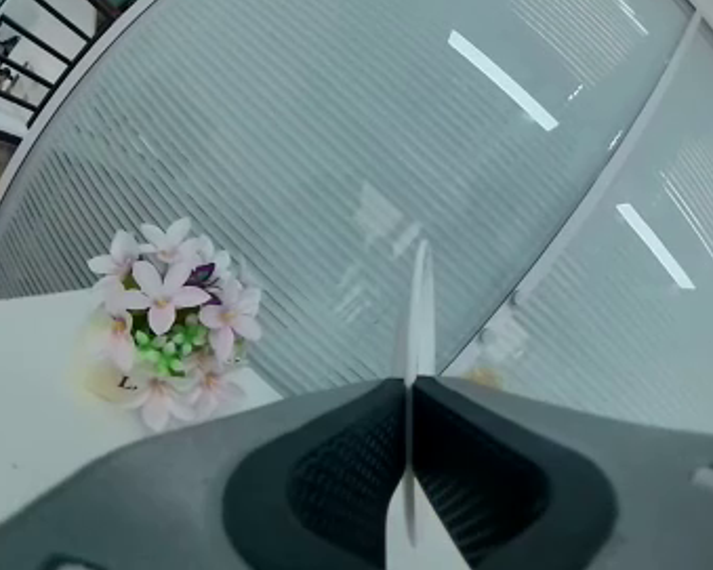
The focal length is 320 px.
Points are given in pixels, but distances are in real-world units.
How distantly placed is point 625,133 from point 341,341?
80.5cm

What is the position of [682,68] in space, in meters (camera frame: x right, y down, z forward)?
(0.937, -0.598, 0.487)

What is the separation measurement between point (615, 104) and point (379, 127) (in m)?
0.592

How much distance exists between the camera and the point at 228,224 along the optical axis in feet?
1.996

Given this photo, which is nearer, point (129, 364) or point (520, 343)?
point (129, 364)

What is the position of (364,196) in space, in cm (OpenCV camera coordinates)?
(1.4, -16.8, 58.9)

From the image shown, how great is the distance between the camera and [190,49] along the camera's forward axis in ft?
1.875

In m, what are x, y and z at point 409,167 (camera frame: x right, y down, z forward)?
(0.099, -0.228, 0.579)

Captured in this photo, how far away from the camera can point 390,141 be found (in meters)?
0.575

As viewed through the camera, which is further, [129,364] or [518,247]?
[518,247]

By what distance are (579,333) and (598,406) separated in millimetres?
201

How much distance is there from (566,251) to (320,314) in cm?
51.8

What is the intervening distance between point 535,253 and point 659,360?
1.530 ft

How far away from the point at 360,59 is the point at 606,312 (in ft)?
2.540

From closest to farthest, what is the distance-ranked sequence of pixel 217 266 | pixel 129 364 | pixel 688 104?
pixel 129 364
pixel 217 266
pixel 688 104

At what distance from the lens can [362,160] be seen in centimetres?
58.2

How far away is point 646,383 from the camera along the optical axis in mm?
592

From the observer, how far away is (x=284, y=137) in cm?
58.5

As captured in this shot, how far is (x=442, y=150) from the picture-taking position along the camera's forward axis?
0.571m

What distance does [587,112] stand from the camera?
537 mm

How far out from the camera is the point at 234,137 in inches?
23.24

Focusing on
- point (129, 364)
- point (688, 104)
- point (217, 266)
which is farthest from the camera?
point (688, 104)

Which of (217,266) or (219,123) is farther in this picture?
(219,123)
